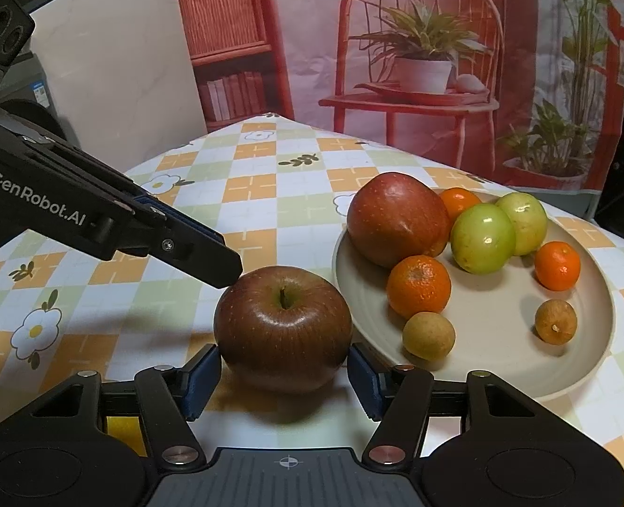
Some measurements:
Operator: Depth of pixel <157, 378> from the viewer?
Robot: 8.6 cm.
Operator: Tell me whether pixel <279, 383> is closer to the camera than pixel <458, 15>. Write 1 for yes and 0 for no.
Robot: 1
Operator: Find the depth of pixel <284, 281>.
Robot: 14.5 cm.
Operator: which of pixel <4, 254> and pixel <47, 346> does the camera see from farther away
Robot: Pixel <4, 254>.
